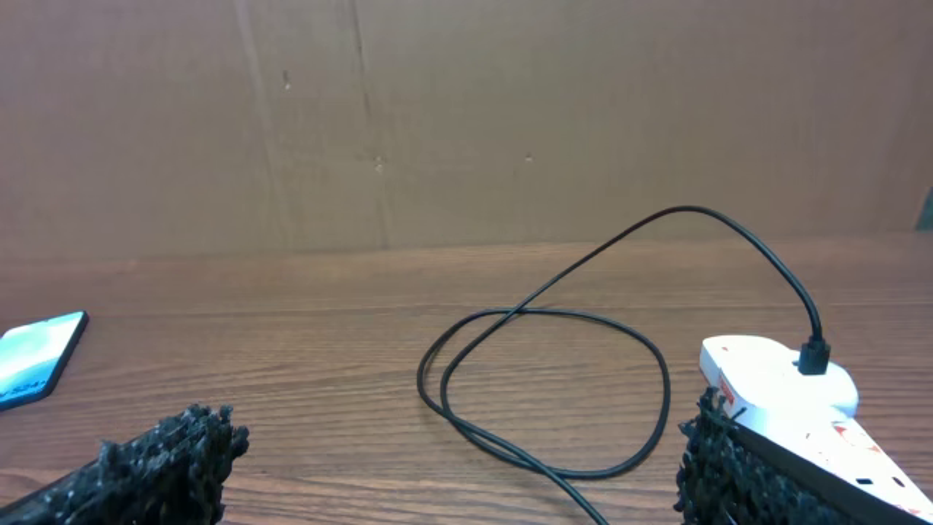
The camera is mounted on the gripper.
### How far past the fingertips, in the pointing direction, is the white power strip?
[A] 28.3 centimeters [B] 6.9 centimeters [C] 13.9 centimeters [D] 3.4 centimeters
C

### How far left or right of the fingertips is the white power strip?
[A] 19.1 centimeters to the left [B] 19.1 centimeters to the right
B

